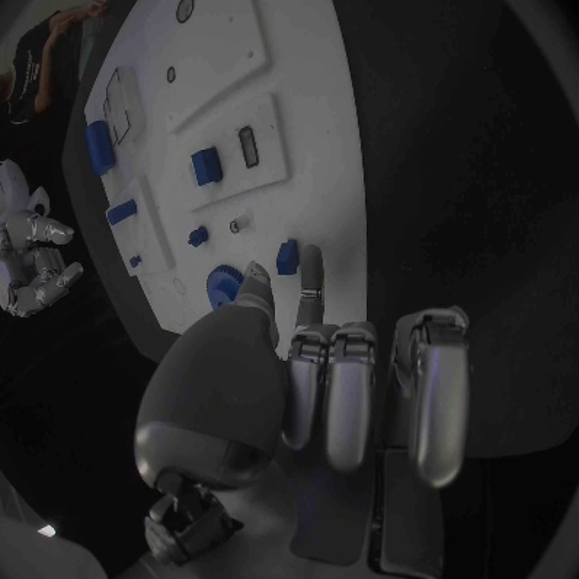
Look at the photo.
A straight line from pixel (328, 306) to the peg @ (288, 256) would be 5 cm long.
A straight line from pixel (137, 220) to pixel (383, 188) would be 28 cm long.
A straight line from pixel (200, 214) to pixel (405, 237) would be 19 cm long.
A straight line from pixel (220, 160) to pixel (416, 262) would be 17 cm long.
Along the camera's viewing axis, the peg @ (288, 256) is 14 cm out.
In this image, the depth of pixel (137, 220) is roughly 21 cm.
